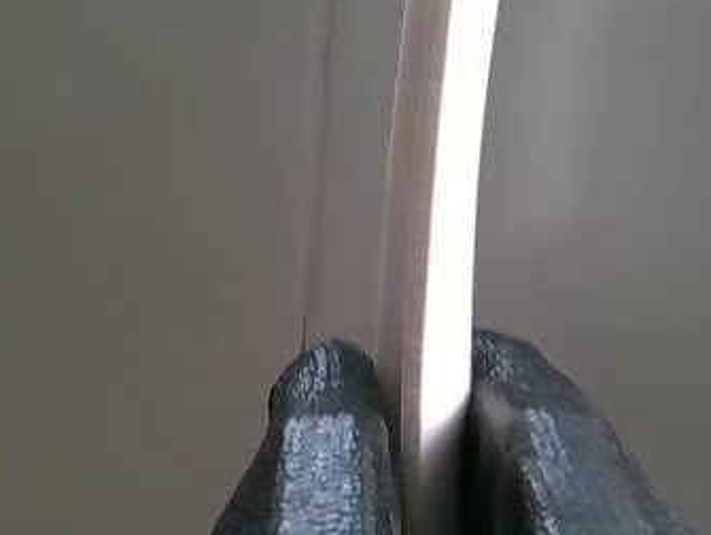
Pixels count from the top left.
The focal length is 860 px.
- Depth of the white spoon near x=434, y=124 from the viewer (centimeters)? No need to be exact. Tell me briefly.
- The white spoon near x=434, y=124 is at a depth of 9 centimeters.
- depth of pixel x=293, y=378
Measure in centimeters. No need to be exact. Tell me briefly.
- In this image, the depth of pixel x=293, y=378 is roughly 8 centimeters.
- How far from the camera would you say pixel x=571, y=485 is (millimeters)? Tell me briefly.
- From where the picture was taken, pixel x=571, y=485 is about 63 millimeters away.
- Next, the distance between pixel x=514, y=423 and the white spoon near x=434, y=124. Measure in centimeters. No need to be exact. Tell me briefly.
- The actual distance between pixel x=514, y=423 and the white spoon near x=434, y=124 is close to 3 centimeters.
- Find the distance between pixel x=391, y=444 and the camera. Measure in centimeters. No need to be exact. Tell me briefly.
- Looking through the camera, pixel x=391, y=444 is about 8 centimeters away.
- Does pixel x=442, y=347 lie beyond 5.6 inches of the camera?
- No
